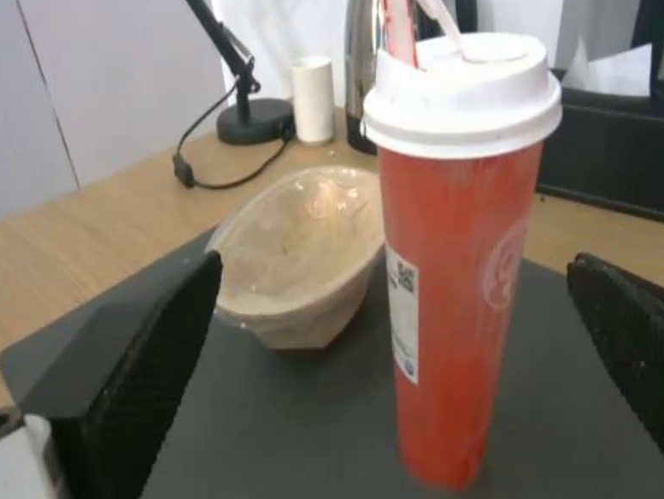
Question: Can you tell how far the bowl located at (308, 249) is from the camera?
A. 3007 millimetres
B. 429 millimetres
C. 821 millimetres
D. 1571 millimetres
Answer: B.

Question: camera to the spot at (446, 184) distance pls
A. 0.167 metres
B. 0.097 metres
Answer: A.

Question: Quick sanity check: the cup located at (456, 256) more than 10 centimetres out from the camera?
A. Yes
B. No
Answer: A.

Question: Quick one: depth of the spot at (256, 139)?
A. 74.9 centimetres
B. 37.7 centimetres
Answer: A.

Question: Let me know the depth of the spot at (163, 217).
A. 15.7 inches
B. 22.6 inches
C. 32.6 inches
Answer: B.

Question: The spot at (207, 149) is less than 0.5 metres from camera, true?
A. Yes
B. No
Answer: B.

